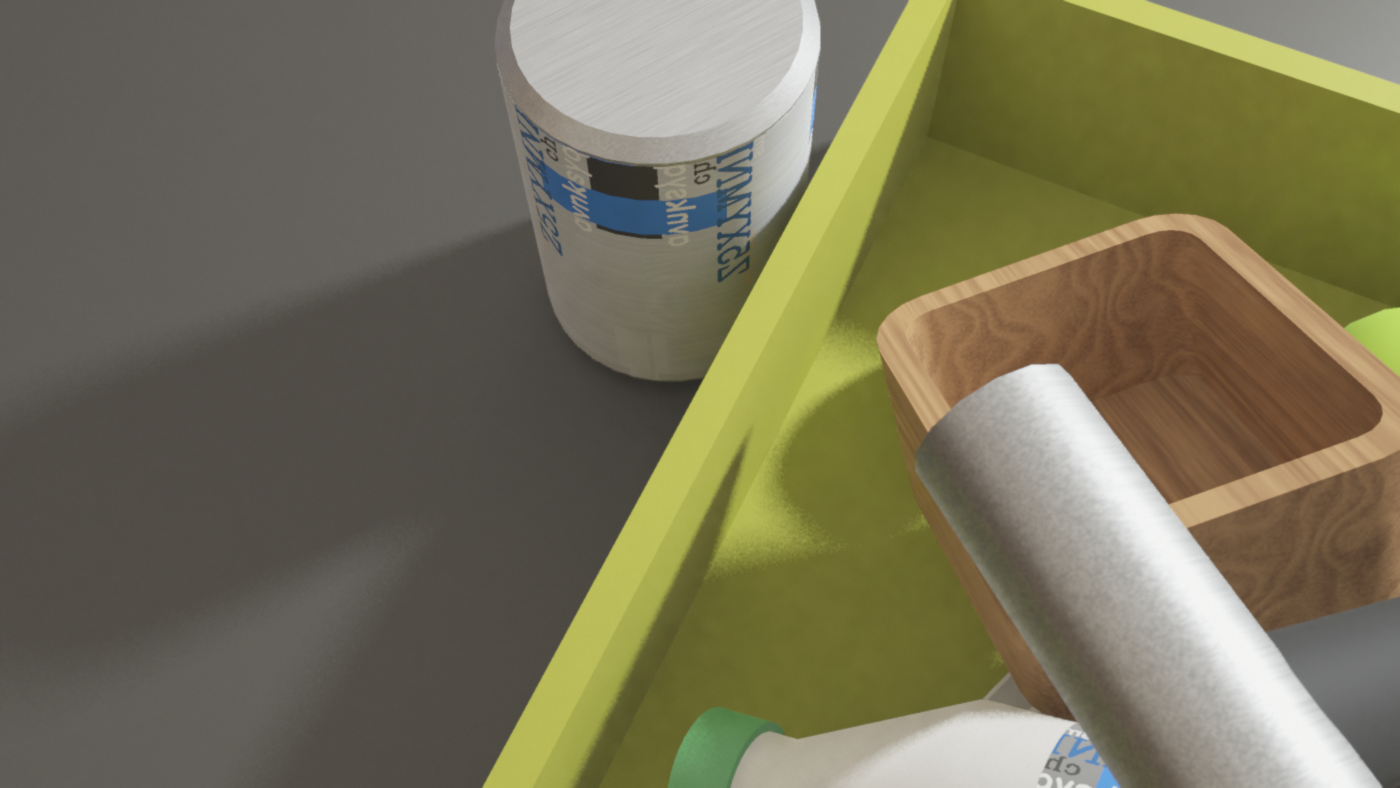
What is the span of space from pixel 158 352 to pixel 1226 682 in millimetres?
321

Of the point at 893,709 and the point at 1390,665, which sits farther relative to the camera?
the point at 893,709

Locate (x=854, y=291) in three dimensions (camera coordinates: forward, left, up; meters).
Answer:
(0.394, -0.045, 0.030)

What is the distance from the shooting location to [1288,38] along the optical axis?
17.24 inches

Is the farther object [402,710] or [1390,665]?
[402,710]

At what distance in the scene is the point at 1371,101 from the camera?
1.090 ft

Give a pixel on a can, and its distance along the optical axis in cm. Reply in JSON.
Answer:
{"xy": [658, 162], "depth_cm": 28.9}

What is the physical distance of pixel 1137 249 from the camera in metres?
0.314

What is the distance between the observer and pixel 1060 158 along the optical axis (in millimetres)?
399

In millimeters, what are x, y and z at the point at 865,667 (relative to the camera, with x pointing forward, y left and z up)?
(343, -42, -70)

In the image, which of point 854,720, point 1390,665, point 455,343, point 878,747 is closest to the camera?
point 1390,665

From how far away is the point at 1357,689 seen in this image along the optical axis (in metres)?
0.174

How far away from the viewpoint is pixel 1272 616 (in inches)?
10.19

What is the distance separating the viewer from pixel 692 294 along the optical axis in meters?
0.338

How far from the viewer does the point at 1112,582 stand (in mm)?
173

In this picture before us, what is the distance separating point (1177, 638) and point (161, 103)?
0.374 m

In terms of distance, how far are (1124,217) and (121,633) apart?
1.008ft

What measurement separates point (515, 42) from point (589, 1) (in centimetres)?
2.0
